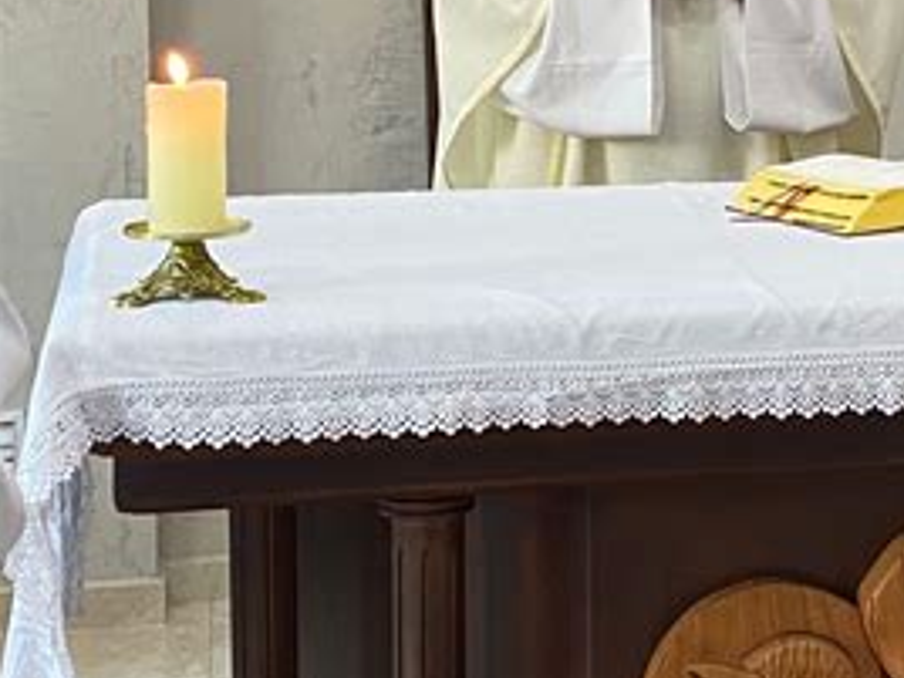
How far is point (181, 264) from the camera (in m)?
2.516
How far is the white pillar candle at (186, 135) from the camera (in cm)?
247.7
